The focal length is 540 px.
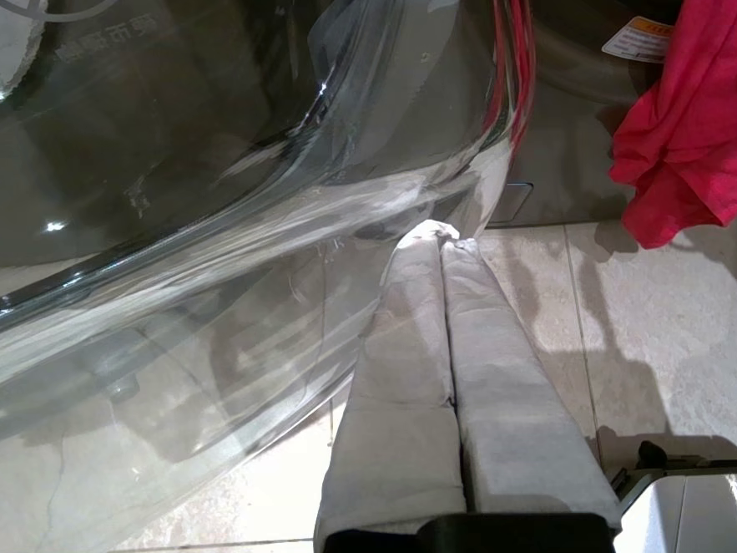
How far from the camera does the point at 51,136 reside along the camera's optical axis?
52.3cm

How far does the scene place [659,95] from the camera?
474mm

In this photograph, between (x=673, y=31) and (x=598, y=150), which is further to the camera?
(x=598, y=150)

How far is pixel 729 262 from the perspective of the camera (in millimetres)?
762

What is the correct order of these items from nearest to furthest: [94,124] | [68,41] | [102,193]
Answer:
1. [68,41]
2. [94,124]
3. [102,193]

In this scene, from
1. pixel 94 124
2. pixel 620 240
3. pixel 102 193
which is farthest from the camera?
pixel 620 240

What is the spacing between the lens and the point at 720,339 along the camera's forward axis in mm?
728

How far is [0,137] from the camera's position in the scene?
51.3 cm

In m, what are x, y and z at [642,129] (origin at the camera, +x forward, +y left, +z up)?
(0.507, -0.261, 0.140)

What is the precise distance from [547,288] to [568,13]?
1.336 ft

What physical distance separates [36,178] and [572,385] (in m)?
0.688

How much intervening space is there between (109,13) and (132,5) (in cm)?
1.9

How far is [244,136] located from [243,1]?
0.167 metres

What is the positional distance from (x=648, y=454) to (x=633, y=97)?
436 millimetres

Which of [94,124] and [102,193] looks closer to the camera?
[94,124]

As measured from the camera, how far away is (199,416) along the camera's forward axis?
0.726 metres

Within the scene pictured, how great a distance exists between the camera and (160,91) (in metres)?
0.476

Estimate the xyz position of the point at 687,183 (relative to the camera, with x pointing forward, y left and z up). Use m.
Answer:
(0.542, -0.327, 0.095)

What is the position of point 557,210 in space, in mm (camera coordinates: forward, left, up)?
(719, -253, 89)

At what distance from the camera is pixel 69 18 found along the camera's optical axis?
0.392 meters

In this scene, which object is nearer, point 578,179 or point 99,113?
point 99,113

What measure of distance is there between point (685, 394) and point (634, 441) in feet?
0.320

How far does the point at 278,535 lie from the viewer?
0.680 m
